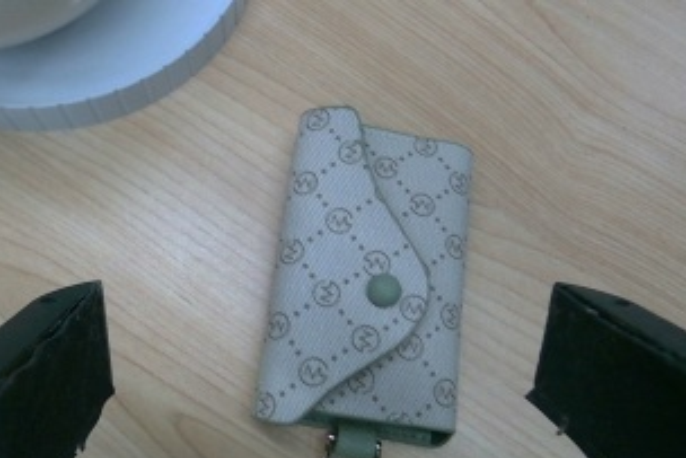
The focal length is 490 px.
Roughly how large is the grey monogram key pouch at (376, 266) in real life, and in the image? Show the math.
Real size ≈ 10.1 cm
Edge pixels: (353, 420), (397, 133)
Apparent size = √((397 − 353)² + (420 − 133)²) = 290 px
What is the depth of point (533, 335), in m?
0.178
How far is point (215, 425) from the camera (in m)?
0.163
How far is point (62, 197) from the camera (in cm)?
17.9
